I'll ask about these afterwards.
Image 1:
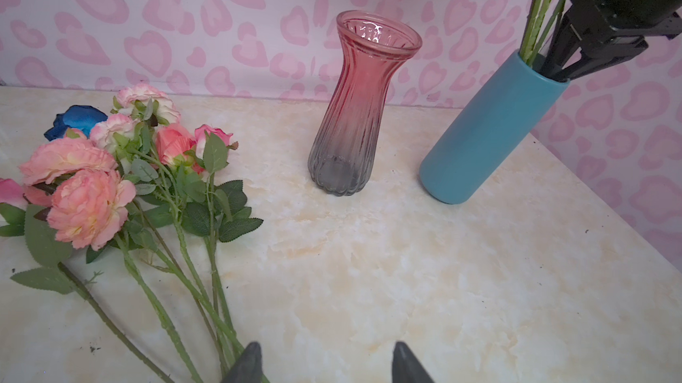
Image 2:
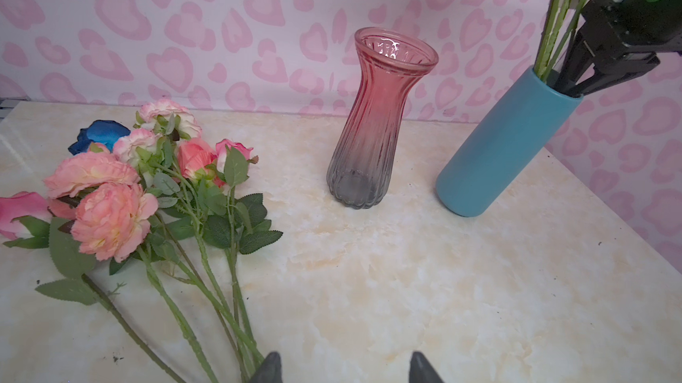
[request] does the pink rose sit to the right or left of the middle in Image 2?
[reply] Left
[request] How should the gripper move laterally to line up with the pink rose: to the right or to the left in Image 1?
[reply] Left
